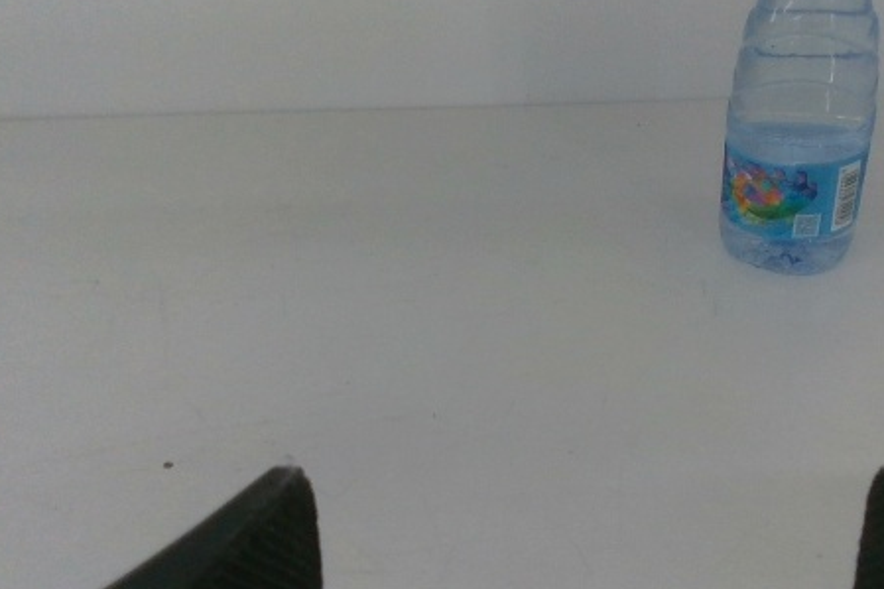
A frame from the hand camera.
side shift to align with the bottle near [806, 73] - right 106 mm
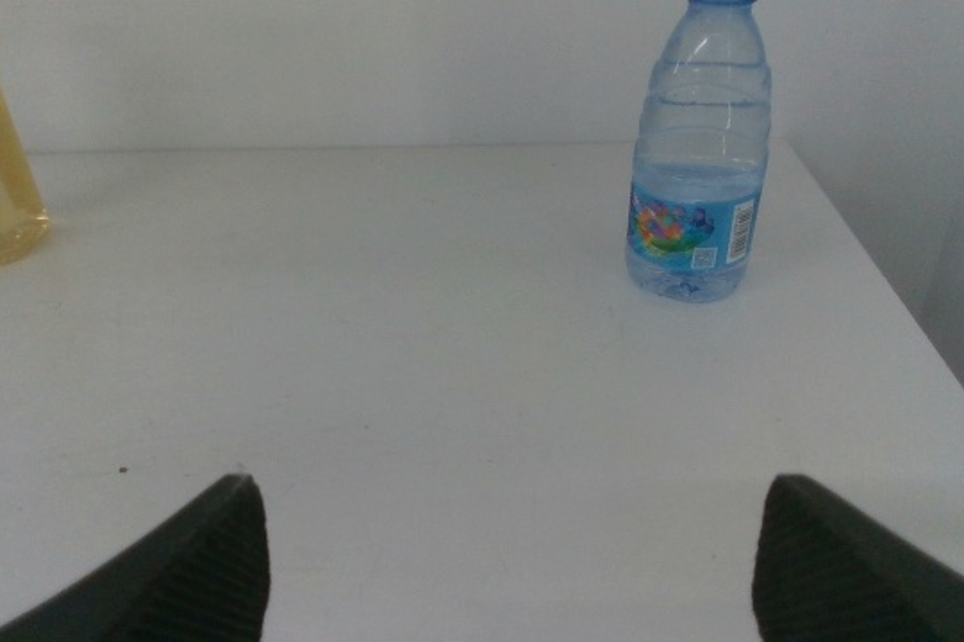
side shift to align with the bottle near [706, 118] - right 104 mm
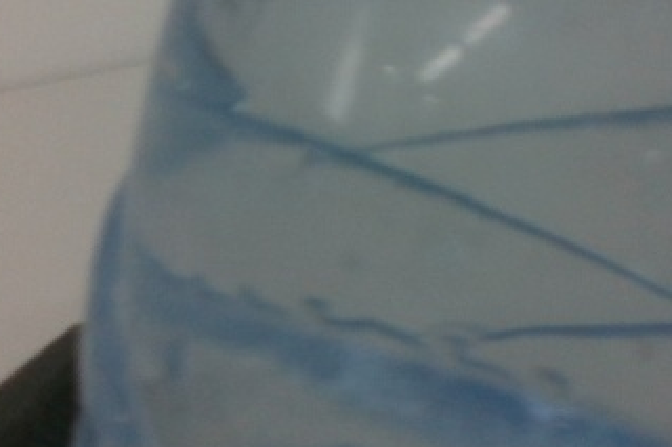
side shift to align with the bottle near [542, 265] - right 35 mm
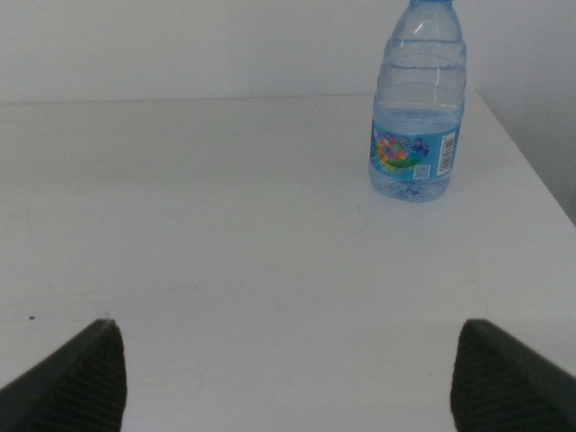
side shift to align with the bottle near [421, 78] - right 106 mm
